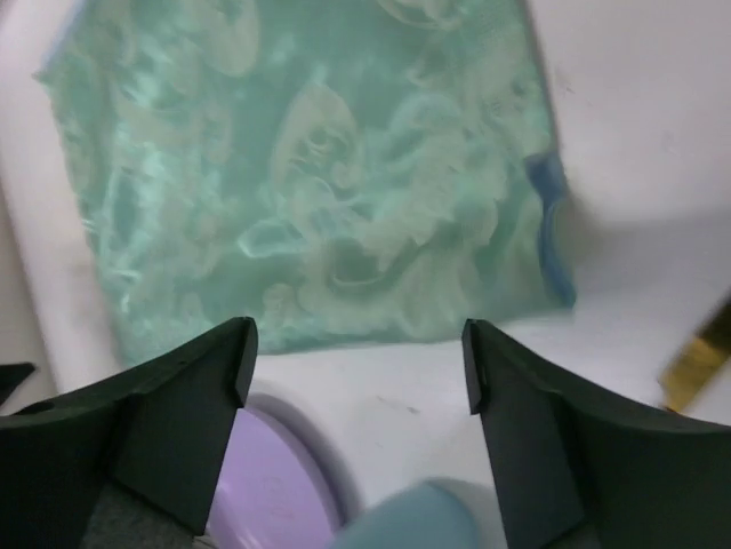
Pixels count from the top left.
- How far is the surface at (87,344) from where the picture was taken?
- 25.2 inches
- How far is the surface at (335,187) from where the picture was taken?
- 11.9 inches
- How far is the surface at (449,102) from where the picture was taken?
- 9.6 inches
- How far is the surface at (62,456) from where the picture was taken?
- 2.5 inches
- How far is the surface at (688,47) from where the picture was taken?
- 7.1 inches
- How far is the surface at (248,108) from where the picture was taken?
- 13.4 inches
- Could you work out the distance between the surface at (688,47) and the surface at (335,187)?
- 7.9 inches
